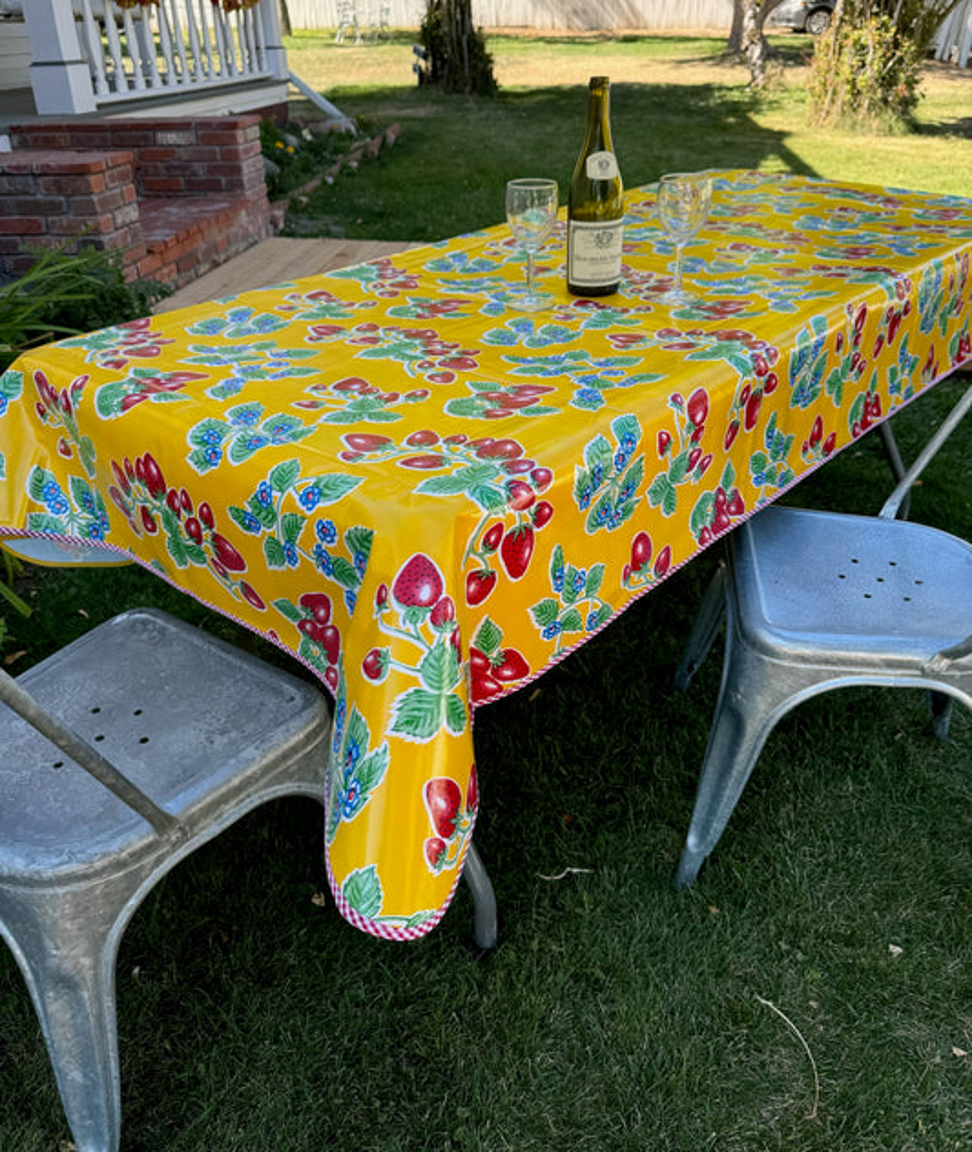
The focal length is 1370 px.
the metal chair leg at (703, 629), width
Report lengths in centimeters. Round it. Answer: The metal chair leg at (703, 629): about 4cm.
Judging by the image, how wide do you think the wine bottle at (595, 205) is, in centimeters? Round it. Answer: I'd put it at 7cm.
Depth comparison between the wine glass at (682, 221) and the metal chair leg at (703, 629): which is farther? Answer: The metal chair leg is further.
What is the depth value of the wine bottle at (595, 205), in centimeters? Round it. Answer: It's about 183cm away.
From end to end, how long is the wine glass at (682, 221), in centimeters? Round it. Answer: That's around 17cm.
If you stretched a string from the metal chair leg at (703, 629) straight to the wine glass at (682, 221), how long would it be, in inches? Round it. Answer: About 25in apart.
